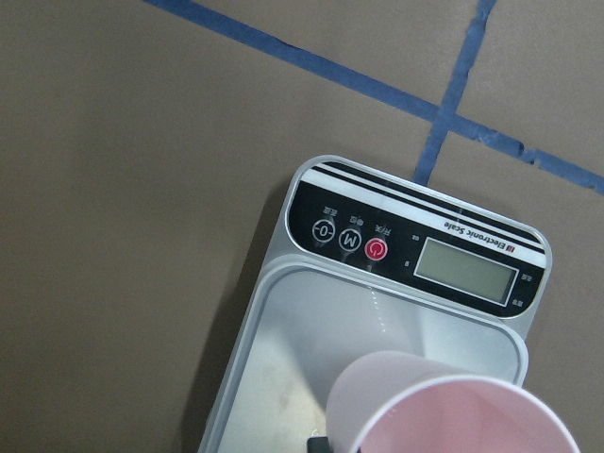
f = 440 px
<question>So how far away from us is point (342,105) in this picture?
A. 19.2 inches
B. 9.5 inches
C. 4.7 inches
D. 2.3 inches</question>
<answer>B</answer>
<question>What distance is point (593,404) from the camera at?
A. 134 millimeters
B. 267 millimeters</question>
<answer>B</answer>
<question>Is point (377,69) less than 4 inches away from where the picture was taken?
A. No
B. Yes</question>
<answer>A</answer>
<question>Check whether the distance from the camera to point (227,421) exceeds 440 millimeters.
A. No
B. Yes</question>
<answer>A</answer>
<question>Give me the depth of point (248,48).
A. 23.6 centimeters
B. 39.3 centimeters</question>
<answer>A</answer>
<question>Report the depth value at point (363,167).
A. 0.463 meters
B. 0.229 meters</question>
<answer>B</answer>
